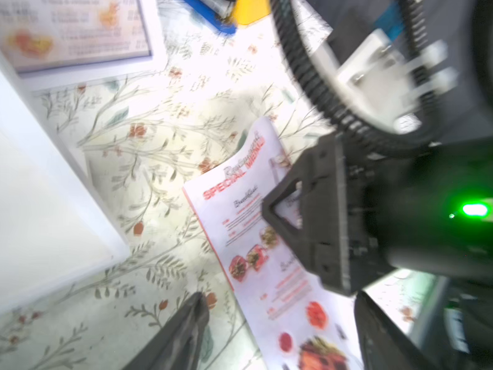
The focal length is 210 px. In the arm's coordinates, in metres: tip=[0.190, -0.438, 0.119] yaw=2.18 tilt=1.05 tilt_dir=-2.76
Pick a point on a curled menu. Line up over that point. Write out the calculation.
Curled menu: pixel (300, 318)
Where the gripper would land: (236, 308)
Offset right in the image ≈ 0.057 m
Offset up in the image ≈ -0.008 m
Image right, in the arm's axes = (cos(yaw), sin(yaw)) = (cos(2.18), sin(2.18)) = (-0.572, 0.820)
Image up, in the arm's axes = (-sin(yaw), cos(yaw)) = (-0.820, -0.572)
Move = offset right × image right + offset up × image up = 0.057 × (-0.572, 0.820) + (-0.008) × (-0.820, -0.572) = (-0.026, 0.051) m
Target = tip + move = (0.190, -0.438) + (-0.026, 0.051) = (0.164, -0.387) m
Length of the move = √((-0.026)² + 0.051²) = 0.057 m
Lined up before the move (within 0.02 m)? 0.057 ≥ 0.02, so no
